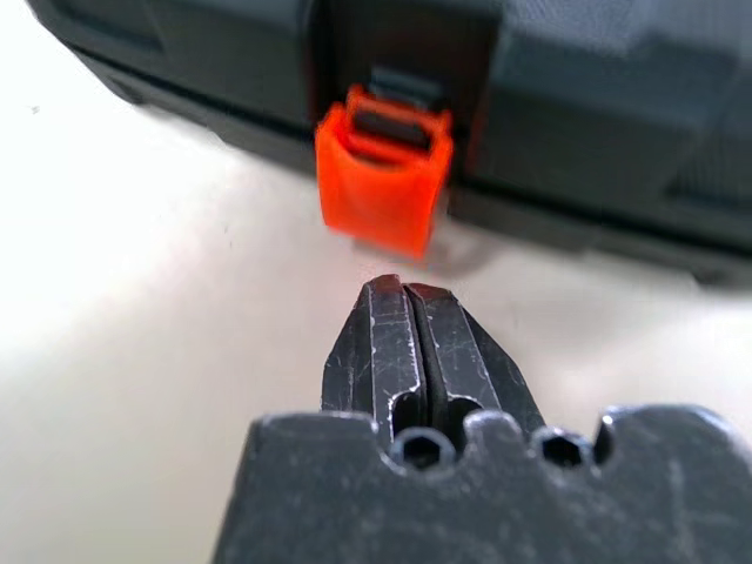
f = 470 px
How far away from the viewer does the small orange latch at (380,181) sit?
8.1 cm
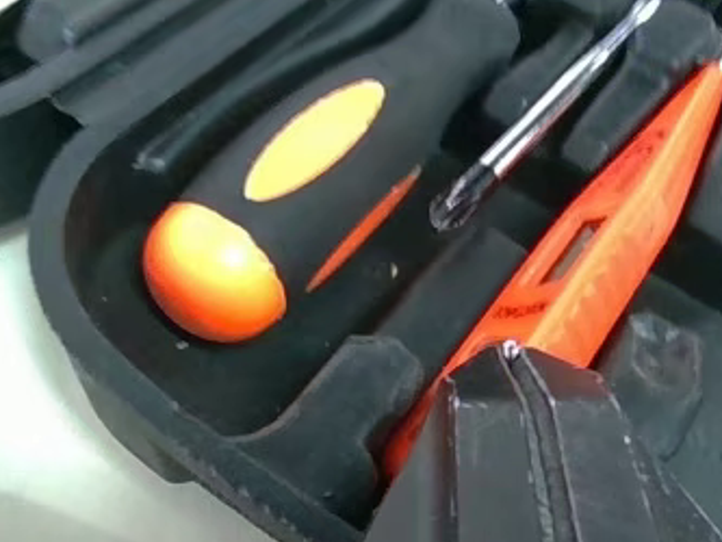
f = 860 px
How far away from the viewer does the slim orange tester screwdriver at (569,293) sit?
10.5 cm
